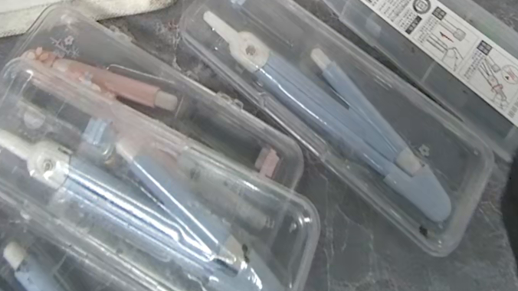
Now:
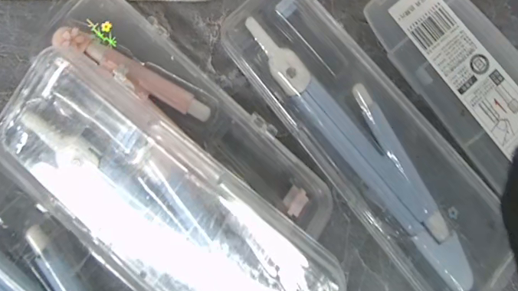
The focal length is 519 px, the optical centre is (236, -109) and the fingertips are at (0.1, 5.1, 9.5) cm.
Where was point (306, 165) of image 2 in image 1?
[275, 129]
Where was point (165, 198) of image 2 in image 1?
[136, 177]
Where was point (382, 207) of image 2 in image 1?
[351, 153]
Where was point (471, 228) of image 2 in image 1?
[444, 162]
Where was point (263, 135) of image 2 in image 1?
[230, 109]
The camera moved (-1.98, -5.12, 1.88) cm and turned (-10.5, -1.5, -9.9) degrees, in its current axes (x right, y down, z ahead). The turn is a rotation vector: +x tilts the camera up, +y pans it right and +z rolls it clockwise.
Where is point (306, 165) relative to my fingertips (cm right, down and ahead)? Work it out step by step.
In image 1: (275, 129)
Lens distortion: small
Without the rotation = (275, 129) rotated by (10.5, 1.5, 9.9) degrees = (255, 26)
Shift in y = 26 - 165 = -139 px
Pixels from centre = 26 - (-109) = 135 px
Depth = (focal length × move down - pixels from centre × move ahead) / shift = (519 × (-5.12) - 135 × 1.88) / (-139) = (-2657.28 - 253.8) / (-139) = -2911.08 / (-139) = 20.9 cm
Right of the camera ≈ 2.8 cm
Down from the camera ≈ 10.3 cm
From the fingertips = (right, down, depth) - fingertips = (2.8, 10.3, 20.9) - (0.1, 5.1, 9.5) = (2.7, 5.2, 11.4) cm
Would the fingertips close on that exact spot? no
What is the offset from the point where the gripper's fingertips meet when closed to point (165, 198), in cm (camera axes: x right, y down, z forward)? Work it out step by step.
In image 1: (136, 177)
Lens distortion: small
Without the rotation = (136, 177) rotated by (10.5, 1.5, 9.9) degrees = (121, 45)
Shift in y = 45 - 198 = -153 px
Pixels from centre = 45 - (-109) = 154 px
Depth = (focal length × move down - pixels from centre × move ahead) / shift = (519 × (-5.12) - 154 × 1.88) / (-153) = (-2657.28 - 289.52) / (-153) = -2946.8 / (-153) = 19.3 cm
Right of the camera ≈ -2.6 cm
Down from the camera ≈ 10.7 cm
From the fingertips = (right, down, depth) - fingertips = (-2.6, 10.7, 19.3) - (0.1, 5.1, 9.5) = (-2.7, 5.6, 9.8) cm
Would the fingertips close on that exact spot? no
